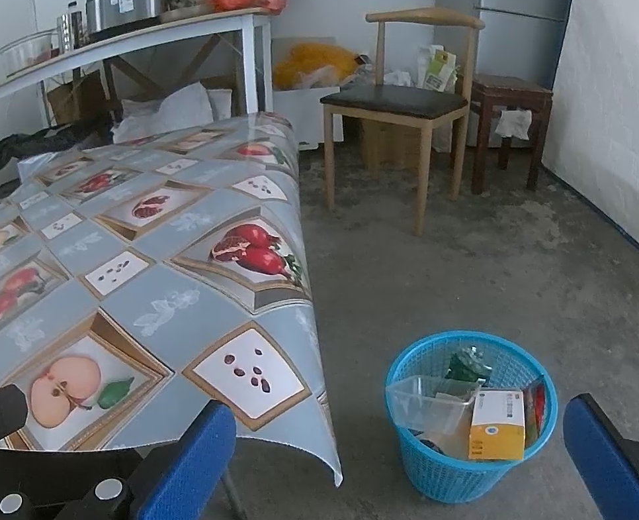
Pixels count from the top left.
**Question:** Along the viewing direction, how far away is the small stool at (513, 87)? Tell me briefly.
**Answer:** Approximately 134.4 cm.

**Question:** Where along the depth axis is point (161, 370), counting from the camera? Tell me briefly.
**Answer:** Depth: 25.9 cm.

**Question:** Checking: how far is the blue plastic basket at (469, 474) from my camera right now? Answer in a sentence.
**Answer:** I'd say 48.4 cm.

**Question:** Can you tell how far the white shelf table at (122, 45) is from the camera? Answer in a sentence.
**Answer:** I'd estimate 100.1 cm.

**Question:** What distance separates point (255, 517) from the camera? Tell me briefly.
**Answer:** Somewhere near 60.9 cm.

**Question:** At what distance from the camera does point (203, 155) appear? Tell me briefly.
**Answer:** Roughly 66.3 cm from the viewpoint.

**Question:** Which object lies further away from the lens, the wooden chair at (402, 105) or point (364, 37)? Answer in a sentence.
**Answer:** Point (364, 37) is farther.

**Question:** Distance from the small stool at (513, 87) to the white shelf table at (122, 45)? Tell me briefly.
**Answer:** approx 137.7 cm

